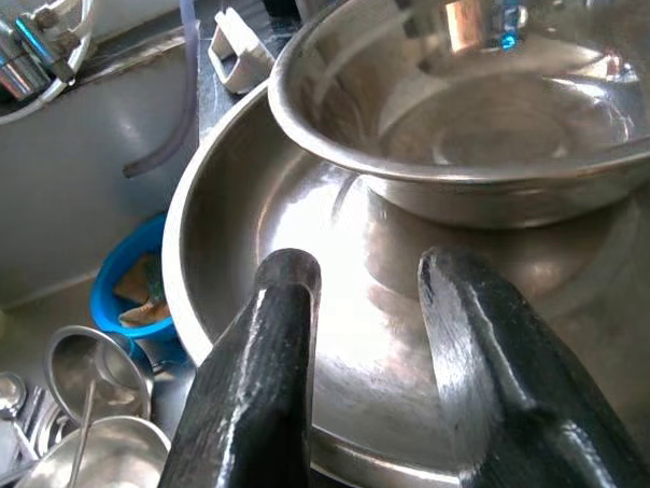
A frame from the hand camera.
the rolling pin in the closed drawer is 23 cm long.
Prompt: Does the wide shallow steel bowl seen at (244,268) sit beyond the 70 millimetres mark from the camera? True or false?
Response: True

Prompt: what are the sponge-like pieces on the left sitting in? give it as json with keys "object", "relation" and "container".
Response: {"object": "sponge-like pieces", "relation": "in", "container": "blue tub"}

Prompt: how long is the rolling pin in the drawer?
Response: the rolling pin is 23 cm long.

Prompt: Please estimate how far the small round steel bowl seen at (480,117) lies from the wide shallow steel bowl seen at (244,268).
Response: 111 millimetres

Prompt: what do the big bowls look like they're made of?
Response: they look like they're made of shiny metal, probably stainless steel.

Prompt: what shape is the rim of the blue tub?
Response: round

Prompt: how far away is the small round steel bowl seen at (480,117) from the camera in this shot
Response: 174 millimetres

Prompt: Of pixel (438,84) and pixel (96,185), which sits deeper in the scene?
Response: Pixel (96,185)

